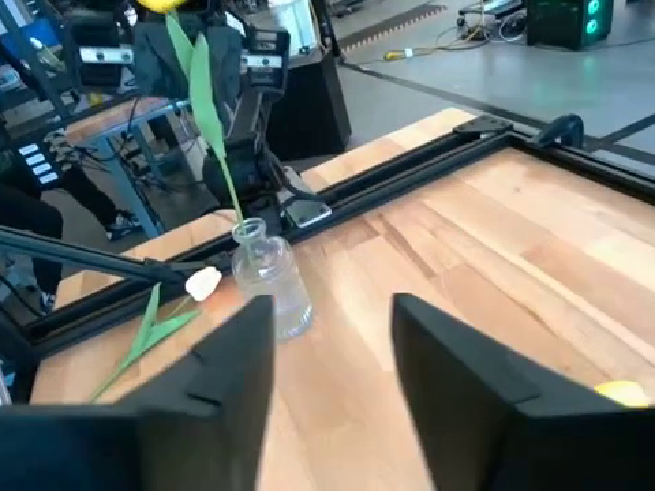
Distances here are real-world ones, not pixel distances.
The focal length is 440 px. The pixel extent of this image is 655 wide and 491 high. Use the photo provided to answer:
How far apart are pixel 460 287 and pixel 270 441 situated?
0.242 m

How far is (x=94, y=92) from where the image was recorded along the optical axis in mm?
349

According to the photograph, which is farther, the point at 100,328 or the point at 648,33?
the point at 648,33

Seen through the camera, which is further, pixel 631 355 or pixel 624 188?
pixel 624 188

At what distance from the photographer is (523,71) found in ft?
9.917

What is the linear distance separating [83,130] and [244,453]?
183.2 cm

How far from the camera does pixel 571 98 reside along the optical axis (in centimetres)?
255.4

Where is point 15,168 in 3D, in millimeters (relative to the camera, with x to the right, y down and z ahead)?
(-1256, -311, 1657)

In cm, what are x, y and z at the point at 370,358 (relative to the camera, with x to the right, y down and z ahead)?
(4.0, 10.7, 42.6)

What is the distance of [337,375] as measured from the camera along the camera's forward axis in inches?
16.47

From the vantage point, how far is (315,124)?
269.0 cm

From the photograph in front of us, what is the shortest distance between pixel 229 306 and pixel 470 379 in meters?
0.496

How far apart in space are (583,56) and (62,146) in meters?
3.087

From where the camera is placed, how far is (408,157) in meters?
0.681

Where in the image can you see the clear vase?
[266, 278]

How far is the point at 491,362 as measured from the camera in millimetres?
72

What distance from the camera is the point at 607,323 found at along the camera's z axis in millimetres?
392
